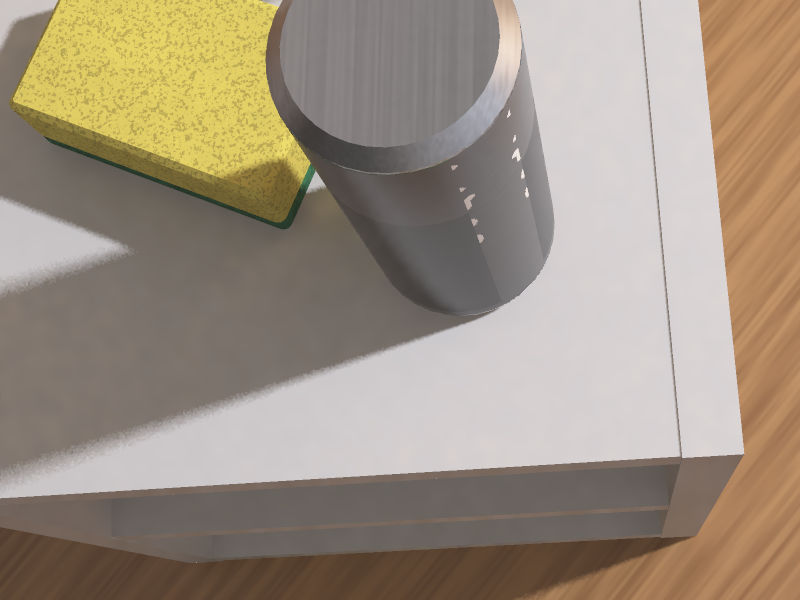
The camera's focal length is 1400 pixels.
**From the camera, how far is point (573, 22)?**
0.421 m

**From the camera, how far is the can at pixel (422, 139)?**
0.276 m

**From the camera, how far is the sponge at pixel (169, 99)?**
0.401 m

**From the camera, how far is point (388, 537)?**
0.672 m

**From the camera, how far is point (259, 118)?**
0.396 m

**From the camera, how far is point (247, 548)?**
0.682 m

